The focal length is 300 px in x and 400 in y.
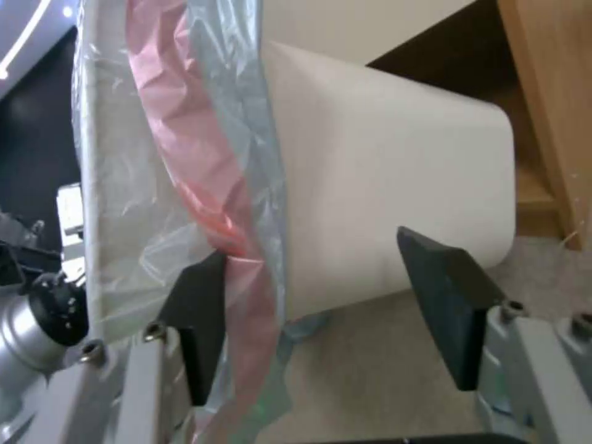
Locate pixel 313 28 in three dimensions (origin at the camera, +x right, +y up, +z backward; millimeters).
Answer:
(22, 182, -375)

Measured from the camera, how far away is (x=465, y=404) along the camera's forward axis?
372mm

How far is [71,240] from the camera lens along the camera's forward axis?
327 mm

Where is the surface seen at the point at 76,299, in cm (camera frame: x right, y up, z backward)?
(-22.7, -5.9, -30.8)

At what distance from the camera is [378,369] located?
1.561ft

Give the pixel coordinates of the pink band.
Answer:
(204, 166)

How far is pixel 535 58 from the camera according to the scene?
0.296m

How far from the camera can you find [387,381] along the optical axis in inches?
17.95

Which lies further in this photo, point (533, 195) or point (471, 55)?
point (471, 55)

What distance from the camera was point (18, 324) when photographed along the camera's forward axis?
0.989 ft

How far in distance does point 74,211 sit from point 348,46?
0.347m

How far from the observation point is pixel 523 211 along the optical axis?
387 millimetres

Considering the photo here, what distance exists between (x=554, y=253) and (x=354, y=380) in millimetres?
310

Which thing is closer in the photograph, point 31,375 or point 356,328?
point 31,375

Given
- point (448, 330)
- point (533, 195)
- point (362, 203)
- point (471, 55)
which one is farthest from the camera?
point (471, 55)

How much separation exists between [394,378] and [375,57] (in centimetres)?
34.3

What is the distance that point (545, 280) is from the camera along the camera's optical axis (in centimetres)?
37.4

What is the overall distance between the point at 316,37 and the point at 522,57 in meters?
0.223
